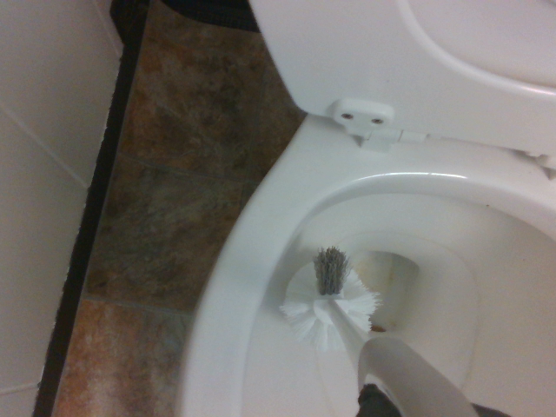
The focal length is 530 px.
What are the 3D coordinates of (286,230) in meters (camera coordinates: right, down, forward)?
(0.005, 0.019, 0.369)

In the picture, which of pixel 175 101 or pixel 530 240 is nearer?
pixel 530 240

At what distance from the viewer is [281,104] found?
2.627 feet

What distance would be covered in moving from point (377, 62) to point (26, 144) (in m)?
0.343

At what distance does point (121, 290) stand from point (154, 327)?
0.067m

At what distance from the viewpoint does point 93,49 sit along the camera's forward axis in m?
0.596

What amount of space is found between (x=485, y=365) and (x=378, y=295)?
0.161 meters

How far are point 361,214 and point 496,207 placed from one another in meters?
0.121

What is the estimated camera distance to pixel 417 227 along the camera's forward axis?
52.6 cm

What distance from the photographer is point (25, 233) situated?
1.667 ft

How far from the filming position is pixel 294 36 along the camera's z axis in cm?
28.0

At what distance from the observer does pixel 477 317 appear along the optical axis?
0.530 m

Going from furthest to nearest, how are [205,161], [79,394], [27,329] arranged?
[205,161], [79,394], [27,329]

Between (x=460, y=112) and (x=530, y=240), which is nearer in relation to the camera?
(x=460, y=112)

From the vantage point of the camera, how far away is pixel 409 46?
275mm

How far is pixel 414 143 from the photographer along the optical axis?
390mm

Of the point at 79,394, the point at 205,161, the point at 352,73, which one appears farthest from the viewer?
the point at 205,161

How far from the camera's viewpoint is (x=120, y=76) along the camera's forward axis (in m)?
0.699

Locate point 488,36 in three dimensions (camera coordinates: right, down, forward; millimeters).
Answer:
(109, -87, 276)

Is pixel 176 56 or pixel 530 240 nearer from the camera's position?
pixel 530 240

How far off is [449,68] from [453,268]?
0.317m

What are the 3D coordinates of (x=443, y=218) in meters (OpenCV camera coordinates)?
(0.154, 0.014, 0.496)

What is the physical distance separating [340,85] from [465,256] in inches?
11.58
